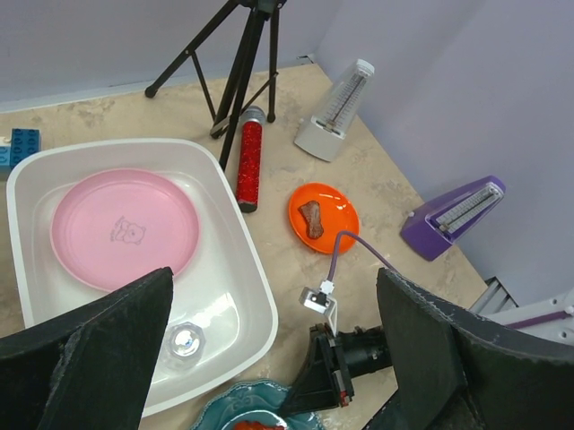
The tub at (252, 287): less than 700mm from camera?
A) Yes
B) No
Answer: A)
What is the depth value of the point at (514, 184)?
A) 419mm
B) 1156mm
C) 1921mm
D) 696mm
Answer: D)
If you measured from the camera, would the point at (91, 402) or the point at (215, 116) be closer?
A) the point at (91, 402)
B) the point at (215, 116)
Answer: A)
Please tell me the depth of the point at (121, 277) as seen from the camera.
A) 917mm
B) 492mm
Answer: B)
